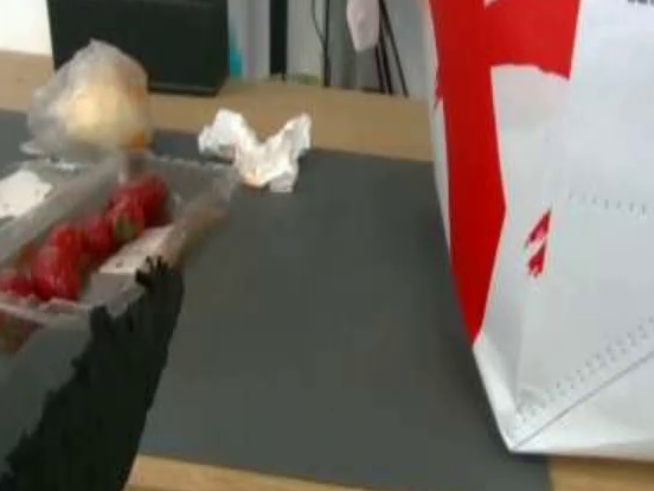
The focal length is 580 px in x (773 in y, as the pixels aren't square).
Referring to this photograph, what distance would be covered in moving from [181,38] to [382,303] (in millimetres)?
464

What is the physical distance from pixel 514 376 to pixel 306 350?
0.425 ft

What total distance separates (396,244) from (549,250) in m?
0.220

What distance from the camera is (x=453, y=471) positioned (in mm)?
267

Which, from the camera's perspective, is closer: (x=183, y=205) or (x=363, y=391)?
(x=363, y=391)

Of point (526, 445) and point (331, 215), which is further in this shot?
point (331, 215)

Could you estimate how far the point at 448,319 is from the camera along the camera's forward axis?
376 mm

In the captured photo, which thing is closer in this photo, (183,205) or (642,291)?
(642,291)

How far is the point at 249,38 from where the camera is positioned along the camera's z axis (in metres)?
1.582

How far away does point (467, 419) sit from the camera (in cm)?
29.7

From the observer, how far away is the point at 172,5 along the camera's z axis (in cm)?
72.5

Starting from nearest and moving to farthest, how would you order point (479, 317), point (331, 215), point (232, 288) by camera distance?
point (479, 317)
point (232, 288)
point (331, 215)

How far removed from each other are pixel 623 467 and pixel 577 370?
0.172 feet

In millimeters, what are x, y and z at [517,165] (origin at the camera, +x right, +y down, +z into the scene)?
(83, -26, 246)

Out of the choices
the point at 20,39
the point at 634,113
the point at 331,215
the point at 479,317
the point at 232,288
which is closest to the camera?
the point at 634,113

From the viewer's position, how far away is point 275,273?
41.7 cm

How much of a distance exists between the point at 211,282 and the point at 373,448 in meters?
0.168

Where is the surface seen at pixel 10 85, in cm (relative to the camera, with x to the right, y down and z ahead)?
(-39.5, -14.9, 76.6)

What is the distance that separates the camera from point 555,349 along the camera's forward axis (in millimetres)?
254

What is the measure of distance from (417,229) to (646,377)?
25.7cm

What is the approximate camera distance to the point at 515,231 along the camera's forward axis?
254mm

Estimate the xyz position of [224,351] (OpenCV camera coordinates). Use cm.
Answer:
(-5.9, 4.7, 34.1)

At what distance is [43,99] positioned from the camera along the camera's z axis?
53.1 centimetres
